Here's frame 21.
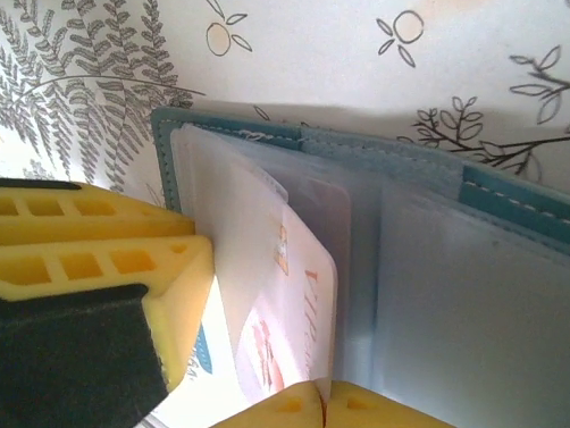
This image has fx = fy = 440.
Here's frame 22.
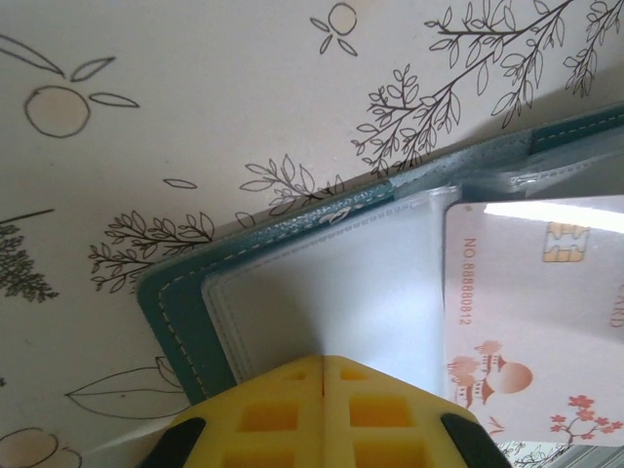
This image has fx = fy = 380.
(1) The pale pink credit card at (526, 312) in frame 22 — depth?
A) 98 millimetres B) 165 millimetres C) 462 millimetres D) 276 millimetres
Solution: A) 98 millimetres
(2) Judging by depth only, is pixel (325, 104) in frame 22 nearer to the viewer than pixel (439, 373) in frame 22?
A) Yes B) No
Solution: A) Yes
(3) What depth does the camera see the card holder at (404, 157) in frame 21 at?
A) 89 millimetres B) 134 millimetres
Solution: A) 89 millimetres
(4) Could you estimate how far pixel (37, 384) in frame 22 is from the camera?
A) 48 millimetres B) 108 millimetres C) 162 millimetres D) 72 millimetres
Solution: D) 72 millimetres
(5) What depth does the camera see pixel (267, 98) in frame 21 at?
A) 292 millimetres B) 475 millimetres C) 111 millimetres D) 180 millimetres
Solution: C) 111 millimetres
